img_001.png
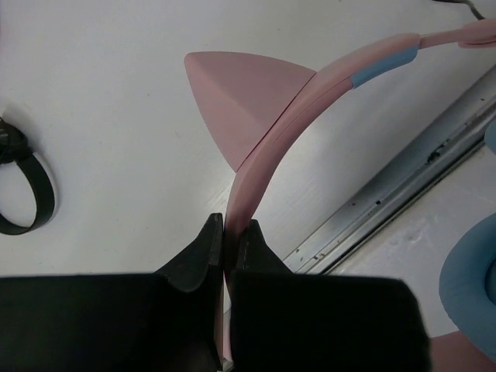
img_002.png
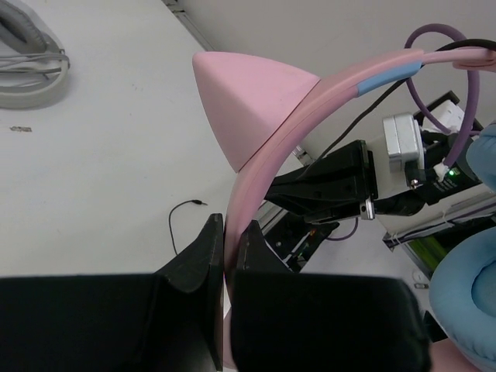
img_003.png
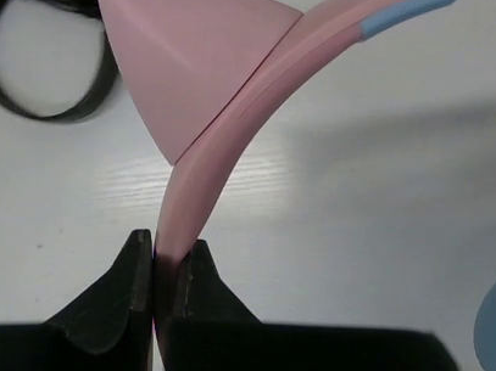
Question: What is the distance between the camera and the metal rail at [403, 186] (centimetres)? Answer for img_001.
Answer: approximately 29.2 cm

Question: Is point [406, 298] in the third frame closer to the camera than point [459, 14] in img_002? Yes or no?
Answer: yes

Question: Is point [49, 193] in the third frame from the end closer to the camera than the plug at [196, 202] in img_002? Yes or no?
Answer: yes

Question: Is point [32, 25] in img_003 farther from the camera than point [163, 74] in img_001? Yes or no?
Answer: yes

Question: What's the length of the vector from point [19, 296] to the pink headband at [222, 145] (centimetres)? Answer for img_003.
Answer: approximately 37.7 cm

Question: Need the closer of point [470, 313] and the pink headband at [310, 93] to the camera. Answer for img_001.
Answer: the pink headband at [310, 93]

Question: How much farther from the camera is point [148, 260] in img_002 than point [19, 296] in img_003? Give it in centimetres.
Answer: 13.0 cm

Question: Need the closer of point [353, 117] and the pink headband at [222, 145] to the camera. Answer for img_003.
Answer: the pink headband at [222, 145]

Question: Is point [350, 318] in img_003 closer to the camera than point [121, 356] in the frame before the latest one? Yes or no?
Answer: no

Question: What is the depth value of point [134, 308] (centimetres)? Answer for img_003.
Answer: approximately 8.3 cm

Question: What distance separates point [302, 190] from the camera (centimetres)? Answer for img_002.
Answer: approximately 31.8 cm

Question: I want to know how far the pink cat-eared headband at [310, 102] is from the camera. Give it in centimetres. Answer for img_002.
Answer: approximately 10.7 cm

